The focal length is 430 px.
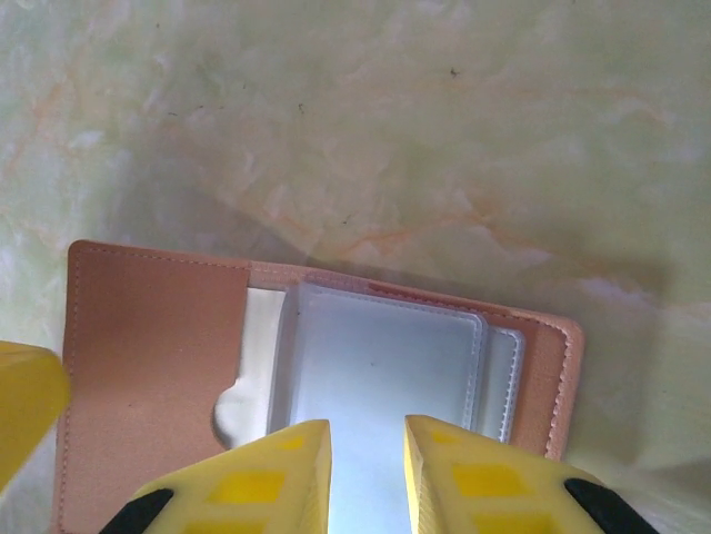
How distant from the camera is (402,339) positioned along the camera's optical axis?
0.392ft

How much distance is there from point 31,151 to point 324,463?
0.256 meters

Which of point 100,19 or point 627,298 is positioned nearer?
point 627,298

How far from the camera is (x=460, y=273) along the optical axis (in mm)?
121

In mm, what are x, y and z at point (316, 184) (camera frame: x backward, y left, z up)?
(-145, 14, 28)

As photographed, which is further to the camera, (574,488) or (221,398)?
(221,398)

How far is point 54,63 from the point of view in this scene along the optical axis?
0.739 ft

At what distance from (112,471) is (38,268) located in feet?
0.496

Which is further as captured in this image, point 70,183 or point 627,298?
point 70,183

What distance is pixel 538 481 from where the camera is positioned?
6.3cm

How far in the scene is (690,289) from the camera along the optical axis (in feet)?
0.313

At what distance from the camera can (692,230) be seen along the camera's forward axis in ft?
0.311

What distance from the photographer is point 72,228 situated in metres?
0.220

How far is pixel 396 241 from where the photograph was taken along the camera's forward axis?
131 mm

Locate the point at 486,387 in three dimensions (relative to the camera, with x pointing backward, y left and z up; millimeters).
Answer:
(-113, -33, -31)

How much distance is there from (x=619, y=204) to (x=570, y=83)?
0.032m

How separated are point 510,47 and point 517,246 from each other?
0.052 metres

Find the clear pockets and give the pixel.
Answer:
(377, 355)
